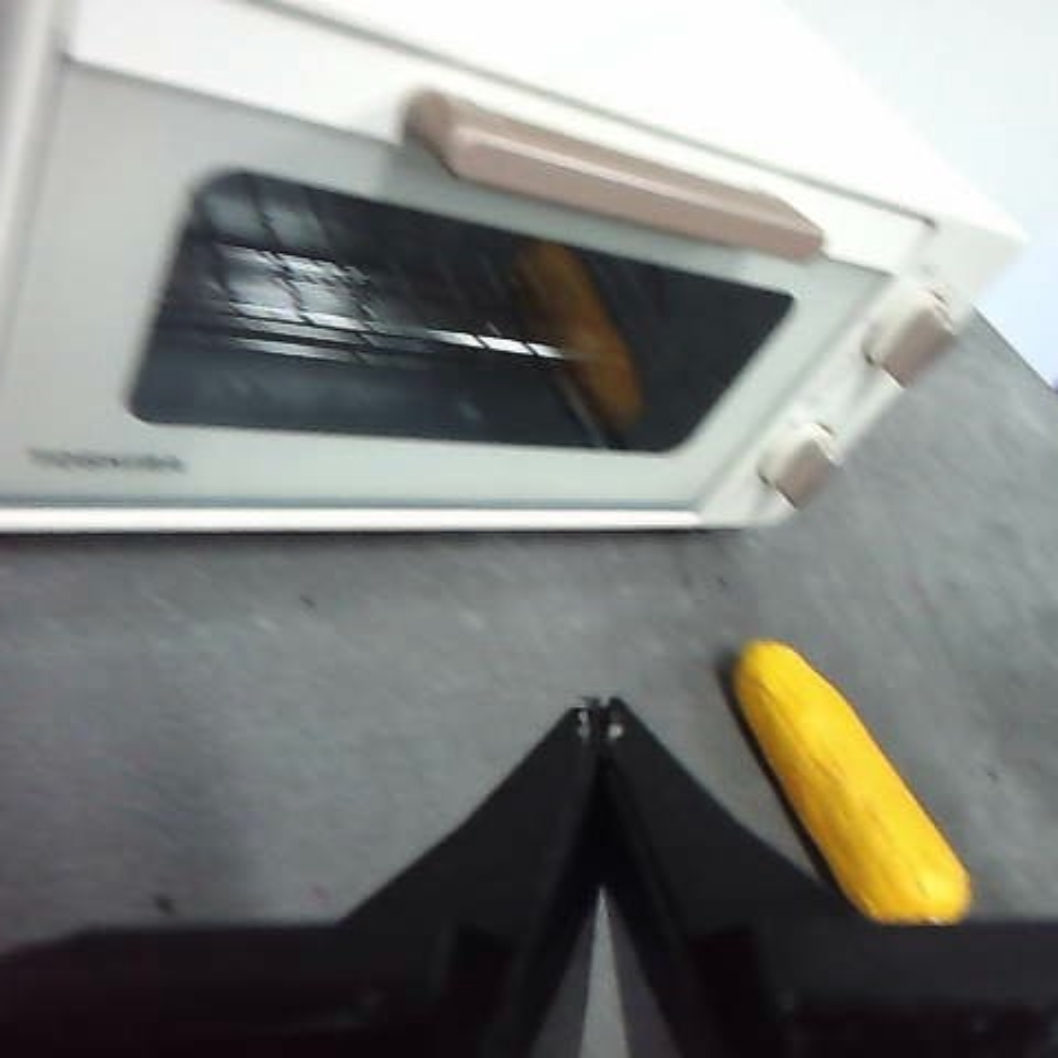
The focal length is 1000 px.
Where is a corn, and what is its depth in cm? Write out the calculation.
Location: (847, 776)
Edge pixels: (795, 824), (886, 759)
Apparent size = sqrt((886 - 795)^2 + (824 - 759)^2) = 112 px
Physical size ≈ 4.4 cm
Distance = focal length * physical size / apparent size = 1000 * 4.4 / 112 = 39.3 cm
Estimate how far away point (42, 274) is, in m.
0.235
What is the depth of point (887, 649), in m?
0.530
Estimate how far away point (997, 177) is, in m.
1.157
